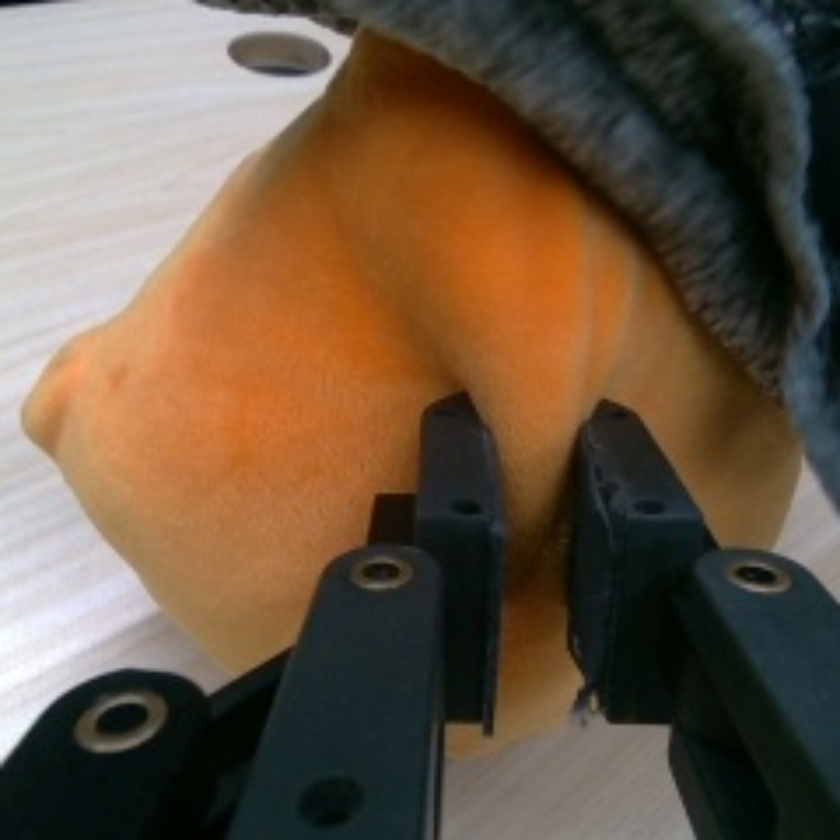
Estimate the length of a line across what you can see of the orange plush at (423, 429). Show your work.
Real size ≈ 9.1 cm
Opposite edges: (204, 649), (625, 228)
Size in pixels = √((625 − 204)² + (649 − 228)²) = 595 px
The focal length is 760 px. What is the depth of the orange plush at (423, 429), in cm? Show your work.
Depth = focal length × real size ÷ size in pixels = 760 × 9.1 ÷ 595 = 11.6 cm
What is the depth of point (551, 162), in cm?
9.5
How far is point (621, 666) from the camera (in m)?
0.080
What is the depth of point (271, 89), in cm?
34.9
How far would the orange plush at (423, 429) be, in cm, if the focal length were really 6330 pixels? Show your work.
Depth = focal length × real size ÷ size in pixels = 6330 × 9.1 ÷ 595 = 96.8 cm
